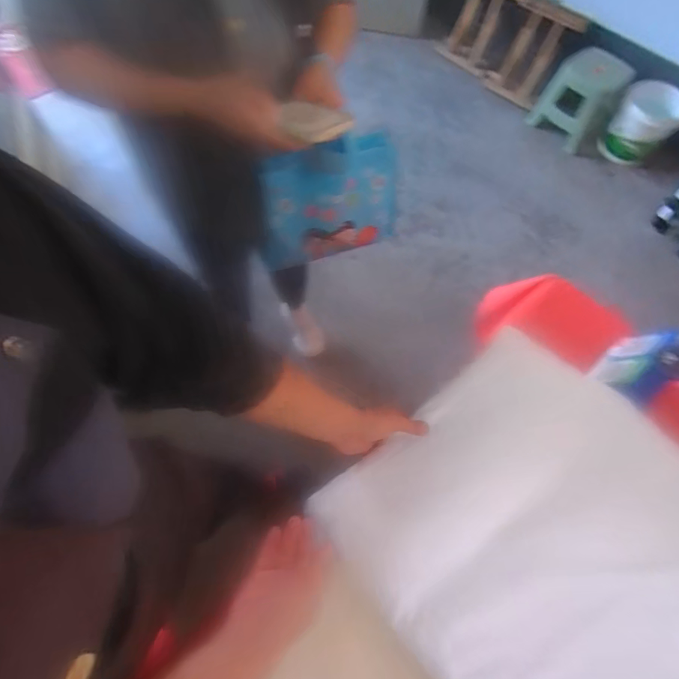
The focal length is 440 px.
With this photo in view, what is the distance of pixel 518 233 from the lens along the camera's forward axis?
2013 mm

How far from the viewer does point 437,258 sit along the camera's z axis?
76.94 inches

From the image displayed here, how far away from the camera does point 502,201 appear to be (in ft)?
7.043

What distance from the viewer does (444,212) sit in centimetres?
207.9

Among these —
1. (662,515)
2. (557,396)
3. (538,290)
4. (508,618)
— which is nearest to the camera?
(508,618)

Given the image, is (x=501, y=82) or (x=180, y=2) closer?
(x=180, y=2)

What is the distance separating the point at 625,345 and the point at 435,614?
0.642 m

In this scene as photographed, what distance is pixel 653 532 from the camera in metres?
0.597

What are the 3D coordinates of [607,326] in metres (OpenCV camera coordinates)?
(0.625, -0.030, 1.025)

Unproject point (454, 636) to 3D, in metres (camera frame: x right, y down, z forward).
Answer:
(0.142, 0.367, 0.539)

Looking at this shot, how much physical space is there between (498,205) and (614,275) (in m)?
0.715

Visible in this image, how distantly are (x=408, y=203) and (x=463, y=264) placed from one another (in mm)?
410

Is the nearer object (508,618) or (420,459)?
(508,618)

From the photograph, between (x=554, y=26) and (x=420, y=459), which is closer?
(x=420, y=459)

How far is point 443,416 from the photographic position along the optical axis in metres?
0.714

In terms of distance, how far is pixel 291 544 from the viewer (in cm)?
55.8

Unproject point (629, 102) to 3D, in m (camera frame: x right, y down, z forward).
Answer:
(1.372, -1.121, 2.081)

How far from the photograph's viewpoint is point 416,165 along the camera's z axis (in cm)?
214.4

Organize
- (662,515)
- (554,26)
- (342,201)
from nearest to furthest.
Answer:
1. (662,515)
2. (342,201)
3. (554,26)

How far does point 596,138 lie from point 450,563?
93.20 inches

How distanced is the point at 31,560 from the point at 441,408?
592mm

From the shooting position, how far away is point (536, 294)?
1.155 metres

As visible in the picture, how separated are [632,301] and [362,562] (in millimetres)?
2176
